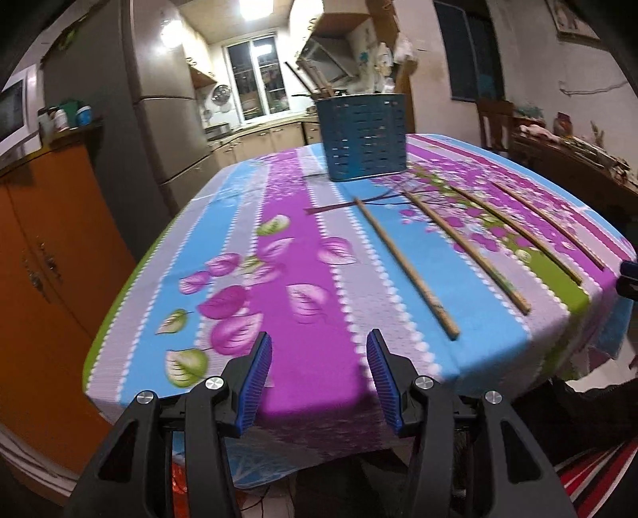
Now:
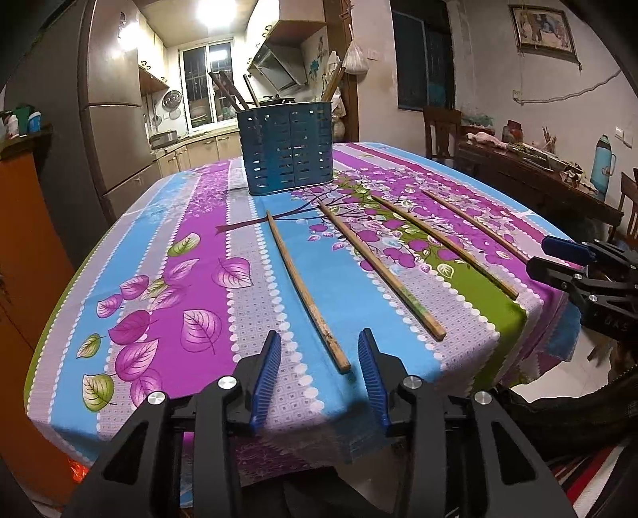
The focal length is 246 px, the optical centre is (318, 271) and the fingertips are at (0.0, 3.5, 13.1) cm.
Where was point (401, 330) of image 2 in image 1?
[494, 305]
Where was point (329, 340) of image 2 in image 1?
[440, 310]
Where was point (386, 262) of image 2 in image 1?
[474, 245]
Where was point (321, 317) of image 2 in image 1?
[429, 291]
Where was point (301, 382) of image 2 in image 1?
[418, 348]
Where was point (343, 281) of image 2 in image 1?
[440, 261]
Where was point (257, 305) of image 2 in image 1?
[364, 280]
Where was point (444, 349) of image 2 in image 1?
[530, 322]
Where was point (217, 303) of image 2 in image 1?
[323, 278]
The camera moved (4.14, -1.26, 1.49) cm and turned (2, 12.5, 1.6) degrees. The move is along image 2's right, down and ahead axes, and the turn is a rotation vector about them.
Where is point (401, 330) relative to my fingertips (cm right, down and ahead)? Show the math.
Match in image 1: (494, 305)
Lens distortion: too large to triangulate
Estimated depth ≈ 15.4 cm
Right of the camera ≈ 5.6 cm
Down from the camera ≈ 4.0 cm
Offset = (right, down, depth) − fingertips = (5.6, 4.0, 15.4) − (0.0, 3.5, 13.1) = (5.6, 0.5, 2.3) cm
Between the fingers? no
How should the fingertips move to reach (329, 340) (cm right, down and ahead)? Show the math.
Match in image 1: (440, 310)
Lens distortion: too large to triangulate
Estimated depth ≈ 14.6 cm
Right of the camera = (x − centre x) × depth / focal length = (329 − 318) × 14.6 / 246 = 0.7 cm
Down from the camera = (y − centre y) × depth / focal length = (340 − 271) × 14.6 / 246 = 4.1 cm
Offset = (right, down, depth) − fingertips = (0.7, 4.1, 14.6) − (0.0, 3.5, 13.1) = (0.7, 0.6, 1.5) cm
Between the fingers? maybe
